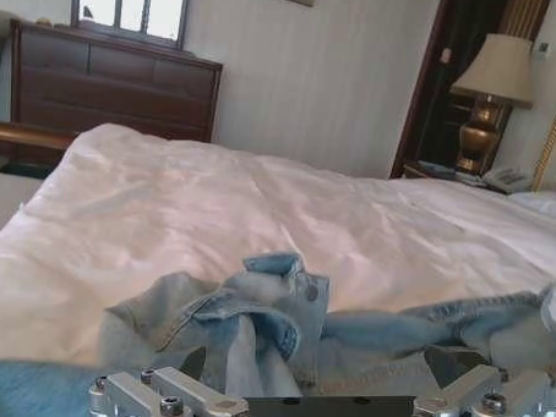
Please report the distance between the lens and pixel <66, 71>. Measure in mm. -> 2832 mm.
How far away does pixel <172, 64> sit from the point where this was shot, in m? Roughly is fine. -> 2.95 m.
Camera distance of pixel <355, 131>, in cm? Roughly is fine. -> 385 cm.
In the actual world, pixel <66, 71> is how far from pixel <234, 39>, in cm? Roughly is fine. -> 116 cm.
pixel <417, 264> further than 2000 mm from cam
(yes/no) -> No.
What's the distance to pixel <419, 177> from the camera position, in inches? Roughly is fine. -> 101 in.
